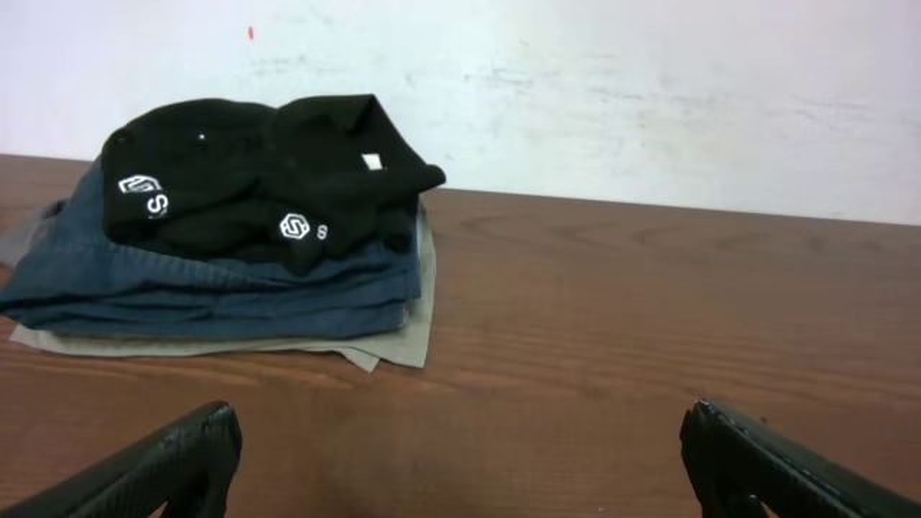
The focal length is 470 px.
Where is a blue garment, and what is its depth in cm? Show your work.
Position in the image: (91, 285)
Endpoints: (43, 238), (374, 332)
Apparent size = √((374 − 43)² + (332 − 238)²) = 344 px
Actual size ≈ 21.7 cm
Distance = focal length × actual size ÷ apparent size = 470 × 21.7 ÷ 344 = 29.6 cm
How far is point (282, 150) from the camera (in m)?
0.34
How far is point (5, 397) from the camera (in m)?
0.28
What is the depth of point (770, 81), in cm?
55.7
